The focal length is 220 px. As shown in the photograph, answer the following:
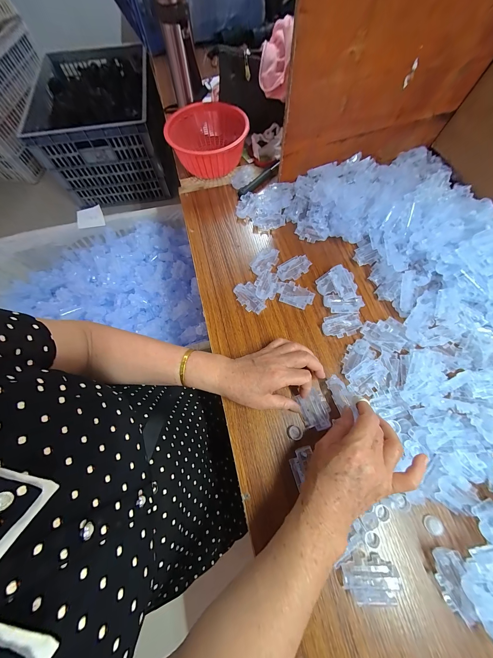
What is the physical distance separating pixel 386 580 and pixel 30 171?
8.233 ft

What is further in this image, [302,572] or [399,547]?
[399,547]

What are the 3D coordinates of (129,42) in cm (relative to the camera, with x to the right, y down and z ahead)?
(-79.1, -193.6, 150.7)

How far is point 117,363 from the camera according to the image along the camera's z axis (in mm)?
317

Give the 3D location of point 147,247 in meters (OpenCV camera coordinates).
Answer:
(-0.380, -0.312, 0.858)

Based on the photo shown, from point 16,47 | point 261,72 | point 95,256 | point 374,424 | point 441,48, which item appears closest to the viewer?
point 374,424

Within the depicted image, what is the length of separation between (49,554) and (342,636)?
1.146ft

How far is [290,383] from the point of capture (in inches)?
12.54

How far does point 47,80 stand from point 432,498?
2.767 m

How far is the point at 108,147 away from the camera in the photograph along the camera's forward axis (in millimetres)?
1212

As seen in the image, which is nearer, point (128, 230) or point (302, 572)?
point (302, 572)

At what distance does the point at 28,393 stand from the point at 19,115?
2.358 m

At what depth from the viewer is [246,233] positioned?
1.618ft

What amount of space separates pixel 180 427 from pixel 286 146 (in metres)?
0.586

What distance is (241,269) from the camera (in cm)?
45.7

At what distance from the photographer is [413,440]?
324 millimetres

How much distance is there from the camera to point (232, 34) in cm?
81.1

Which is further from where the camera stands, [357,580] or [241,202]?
[241,202]

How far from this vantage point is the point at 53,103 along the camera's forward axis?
1.392 metres

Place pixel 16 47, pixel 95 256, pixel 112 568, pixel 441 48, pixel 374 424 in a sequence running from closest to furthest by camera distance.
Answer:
pixel 112 568
pixel 374 424
pixel 441 48
pixel 95 256
pixel 16 47

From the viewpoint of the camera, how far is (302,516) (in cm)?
25.2

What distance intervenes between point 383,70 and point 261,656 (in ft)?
2.638

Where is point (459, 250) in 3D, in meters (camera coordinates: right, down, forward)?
(0.361, -0.132, 0.379)
